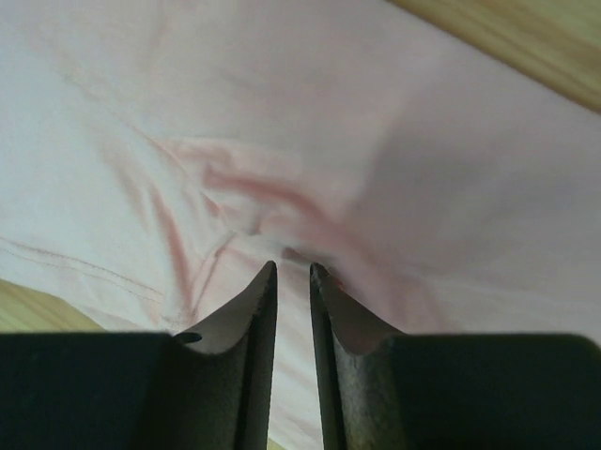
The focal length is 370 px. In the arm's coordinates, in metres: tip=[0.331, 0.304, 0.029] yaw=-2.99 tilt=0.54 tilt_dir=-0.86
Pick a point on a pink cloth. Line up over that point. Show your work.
Pink cloth: at (191, 142)
Going straight down, the gripper lands at: (299, 264)
Offset right in the image ≈ -0.046 m
Offset up in the image ≈ 0.050 m
Image right, in the arm's axes = (cos(yaw), sin(yaw)) = (cos(-2.99), sin(-2.99)) = (-0.989, -0.151)
Image up, in the arm's axes = (-sin(yaw), cos(yaw)) = (0.151, -0.989)
Move = offset right * image right + offset up * image up = -0.046 * (-0.989, -0.151) + 0.050 * (0.151, -0.989) = (0.053, -0.043) m
Target = tip + move = (0.331, 0.304) + (0.053, -0.043) = (0.384, 0.261) m
Distance to move = sqrt(0.053^2 + (-0.043)^2) = 0.068 m
Lined up before moving (within 0.02 m)? 0.068 >= 0.02, so no
